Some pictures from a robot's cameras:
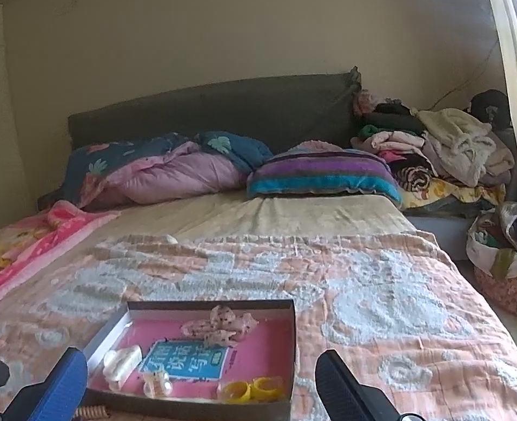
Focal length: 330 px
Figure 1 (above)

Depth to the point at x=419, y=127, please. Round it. 173 centimeters.
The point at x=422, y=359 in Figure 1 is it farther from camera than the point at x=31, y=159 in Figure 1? No.
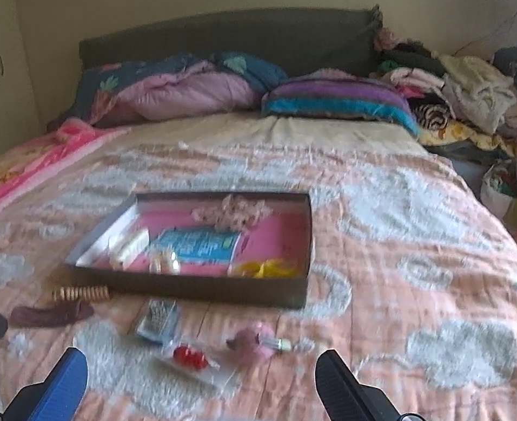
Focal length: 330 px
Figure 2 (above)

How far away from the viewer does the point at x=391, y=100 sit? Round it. 124 centimeters.
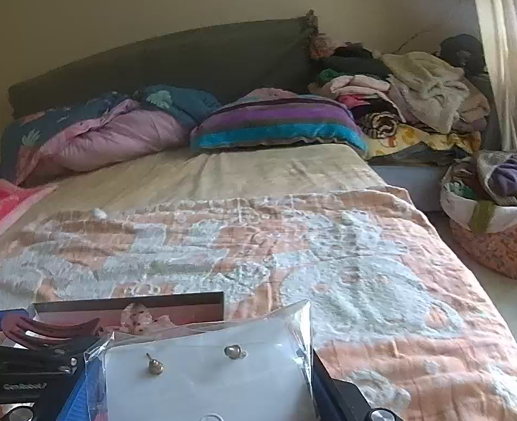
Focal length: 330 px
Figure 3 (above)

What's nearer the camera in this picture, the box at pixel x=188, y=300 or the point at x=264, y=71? The box at pixel x=188, y=300.
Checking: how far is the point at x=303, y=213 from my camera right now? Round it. 68 centimeters.
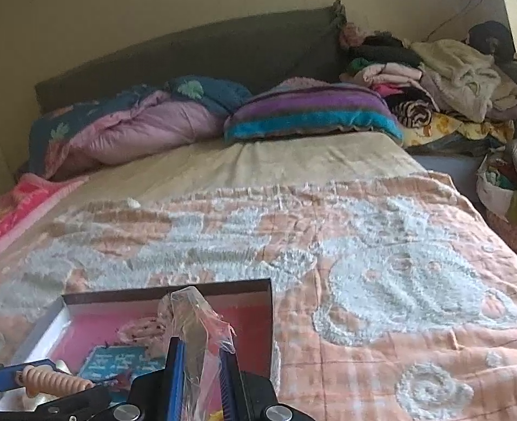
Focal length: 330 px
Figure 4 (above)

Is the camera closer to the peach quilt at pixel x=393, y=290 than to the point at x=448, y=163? Yes.
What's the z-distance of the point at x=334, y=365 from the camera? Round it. 29 centimeters.
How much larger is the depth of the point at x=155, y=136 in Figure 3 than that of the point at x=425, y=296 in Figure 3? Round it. 89 centimeters.
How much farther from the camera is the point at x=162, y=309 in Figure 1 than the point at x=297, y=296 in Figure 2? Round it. 21 centimeters.
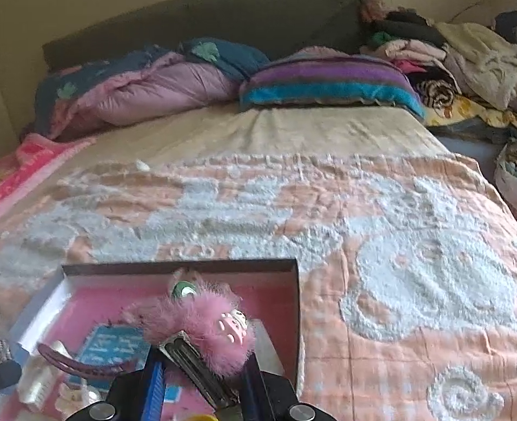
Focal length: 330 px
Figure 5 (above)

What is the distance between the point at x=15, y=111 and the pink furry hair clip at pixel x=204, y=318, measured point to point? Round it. 309 centimeters.
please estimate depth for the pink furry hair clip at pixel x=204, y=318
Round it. 11 centimeters.
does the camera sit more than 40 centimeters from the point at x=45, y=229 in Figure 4 Yes.
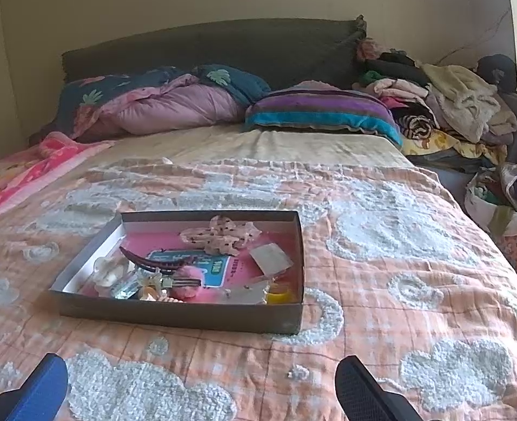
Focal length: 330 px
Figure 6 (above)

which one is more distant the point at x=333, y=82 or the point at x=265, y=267 The point at x=333, y=82.
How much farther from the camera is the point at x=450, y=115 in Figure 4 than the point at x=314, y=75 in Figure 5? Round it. 31 centimeters.
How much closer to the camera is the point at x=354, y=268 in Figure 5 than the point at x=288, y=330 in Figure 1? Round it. 12 centimeters.
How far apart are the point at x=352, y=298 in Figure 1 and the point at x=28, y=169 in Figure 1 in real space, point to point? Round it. 308 centimeters.
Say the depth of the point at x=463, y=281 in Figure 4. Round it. 36 centimeters.
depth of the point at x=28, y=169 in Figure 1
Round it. 255 centimeters.
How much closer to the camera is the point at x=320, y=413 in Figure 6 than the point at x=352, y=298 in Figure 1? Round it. 34 centimeters.
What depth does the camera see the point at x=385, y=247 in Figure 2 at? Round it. 44 centimeters.
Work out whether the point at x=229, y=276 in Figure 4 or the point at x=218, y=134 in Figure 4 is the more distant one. The point at x=218, y=134 in Figure 4.
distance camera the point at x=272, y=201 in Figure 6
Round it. 64 centimeters.
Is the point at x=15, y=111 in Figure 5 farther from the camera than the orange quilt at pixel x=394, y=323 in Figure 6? Yes.
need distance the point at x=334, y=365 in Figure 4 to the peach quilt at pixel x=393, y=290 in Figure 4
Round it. 14 centimeters.
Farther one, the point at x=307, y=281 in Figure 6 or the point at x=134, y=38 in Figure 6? The point at x=134, y=38 in Figure 6.
